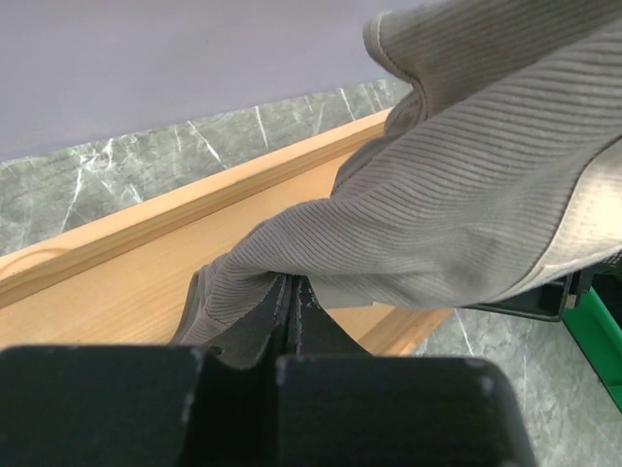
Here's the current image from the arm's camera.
Of the spot at pixel (x=457, y=174) and the spot at pixel (x=605, y=436), which has the smaller depth?
The spot at pixel (x=457, y=174)
Tell which is farther away: the spot at pixel (x=134, y=289) or the spot at pixel (x=477, y=51).
The spot at pixel (x=134, y=289)
How far from the camera would you say the spot at pixel (x=459, y=188) is? Round it.
~0.10 meters
